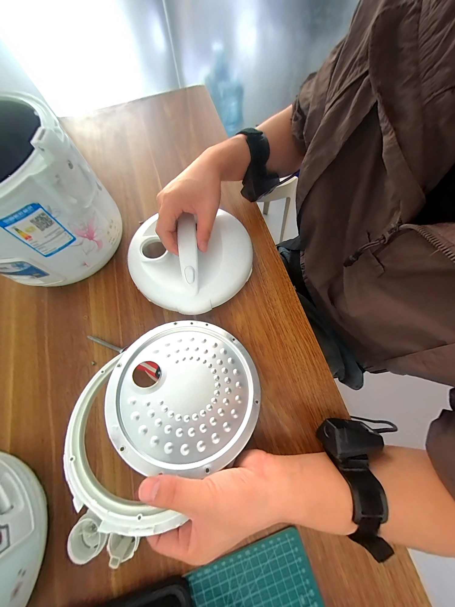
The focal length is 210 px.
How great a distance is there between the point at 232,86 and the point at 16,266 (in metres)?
1.455

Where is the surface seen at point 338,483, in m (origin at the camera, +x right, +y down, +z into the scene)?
(0.114, 0.185, 0.211)

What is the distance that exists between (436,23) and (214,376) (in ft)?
1.133

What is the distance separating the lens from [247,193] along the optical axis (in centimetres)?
35.7

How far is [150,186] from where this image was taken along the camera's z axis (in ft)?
1.448

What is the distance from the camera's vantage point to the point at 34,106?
0.830ft

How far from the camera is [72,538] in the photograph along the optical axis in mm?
245

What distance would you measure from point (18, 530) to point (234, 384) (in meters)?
0.264

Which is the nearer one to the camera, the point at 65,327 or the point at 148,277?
the point at 148,277

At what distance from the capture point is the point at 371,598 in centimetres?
23.1

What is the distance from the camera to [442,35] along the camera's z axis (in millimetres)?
130

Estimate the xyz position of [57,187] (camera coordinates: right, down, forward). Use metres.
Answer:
(-0.192, -0.130, 0.232)

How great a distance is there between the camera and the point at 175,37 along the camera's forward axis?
0.828 metres

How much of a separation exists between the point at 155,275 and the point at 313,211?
0.802 feet

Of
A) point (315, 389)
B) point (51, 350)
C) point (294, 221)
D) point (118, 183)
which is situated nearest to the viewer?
point (315, 389)

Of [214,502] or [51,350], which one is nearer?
[214,502]

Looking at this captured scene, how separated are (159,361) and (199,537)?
17.2 centimetres

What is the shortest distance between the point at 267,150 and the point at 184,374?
0.369 metres

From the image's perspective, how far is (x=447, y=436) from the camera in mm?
210

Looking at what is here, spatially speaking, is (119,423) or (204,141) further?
(204,141)

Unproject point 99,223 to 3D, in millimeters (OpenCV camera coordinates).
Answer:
(-194, -122, 311)

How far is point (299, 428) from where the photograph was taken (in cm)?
28.6

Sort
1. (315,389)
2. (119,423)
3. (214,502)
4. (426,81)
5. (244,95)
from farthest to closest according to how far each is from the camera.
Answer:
(244,95) → (315,389) → (119,423) → (214,502) → (426,81)
